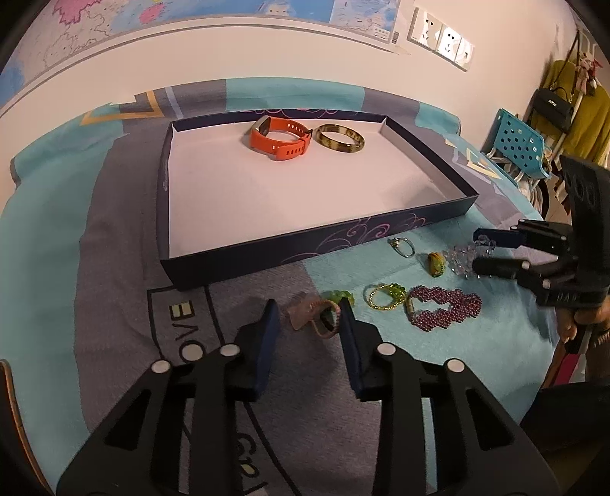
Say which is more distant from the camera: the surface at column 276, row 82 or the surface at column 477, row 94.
I think the surface at column 477, row 94.
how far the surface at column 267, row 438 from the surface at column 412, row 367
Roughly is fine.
Somewhere around 3 inches.
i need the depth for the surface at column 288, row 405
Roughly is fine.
Maybe 4 inches.
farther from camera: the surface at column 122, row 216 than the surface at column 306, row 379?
Yes
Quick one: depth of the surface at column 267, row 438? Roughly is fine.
It's roughly 3 inches from the lens.
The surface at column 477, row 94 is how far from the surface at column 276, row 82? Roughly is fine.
It's about 25 inches.
